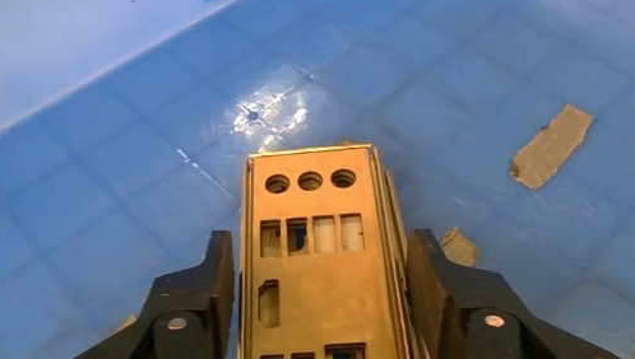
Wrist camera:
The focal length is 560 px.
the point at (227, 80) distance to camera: 23.7 cm
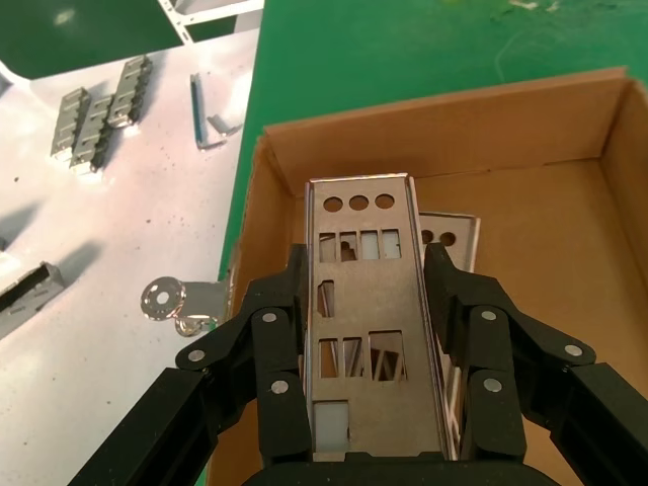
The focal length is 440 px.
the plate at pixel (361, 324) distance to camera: 14.8 cm
